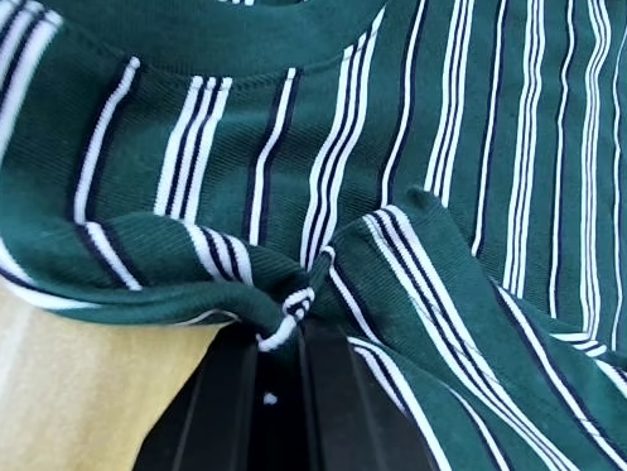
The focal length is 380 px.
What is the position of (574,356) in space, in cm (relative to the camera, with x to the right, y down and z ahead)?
(9.3, 4.3, 13.7)

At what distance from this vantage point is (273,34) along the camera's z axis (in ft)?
0.403

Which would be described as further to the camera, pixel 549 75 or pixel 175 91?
pixel 549 75

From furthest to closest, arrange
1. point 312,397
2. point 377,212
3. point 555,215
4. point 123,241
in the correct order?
point 555,215 > point 377,212 > point 123,241 > point 312,397

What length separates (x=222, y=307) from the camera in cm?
8.3

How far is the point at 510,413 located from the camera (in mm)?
120

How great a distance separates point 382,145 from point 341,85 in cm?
2.4

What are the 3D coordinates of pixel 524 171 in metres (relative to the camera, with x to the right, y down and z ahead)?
(0.090, -0.027, 0.174)

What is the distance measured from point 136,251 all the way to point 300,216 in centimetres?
4.8

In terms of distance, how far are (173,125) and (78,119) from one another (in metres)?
0.022

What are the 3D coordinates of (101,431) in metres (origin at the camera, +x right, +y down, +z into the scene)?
(-0.056, 0.052, 0.094)

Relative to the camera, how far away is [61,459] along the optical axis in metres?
0.091

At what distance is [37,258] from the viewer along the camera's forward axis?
0.086 metres

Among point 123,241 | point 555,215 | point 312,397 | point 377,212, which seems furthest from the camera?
point 555,215

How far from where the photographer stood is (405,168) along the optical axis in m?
0.142

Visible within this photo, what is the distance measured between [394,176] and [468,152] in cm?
4.4

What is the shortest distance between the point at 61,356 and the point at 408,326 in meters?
0.094

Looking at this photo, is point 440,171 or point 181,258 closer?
point 181,258

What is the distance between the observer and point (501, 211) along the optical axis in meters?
0.163

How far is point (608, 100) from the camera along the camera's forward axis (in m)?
0.218

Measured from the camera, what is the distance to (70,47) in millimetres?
94

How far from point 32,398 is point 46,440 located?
0.011 m
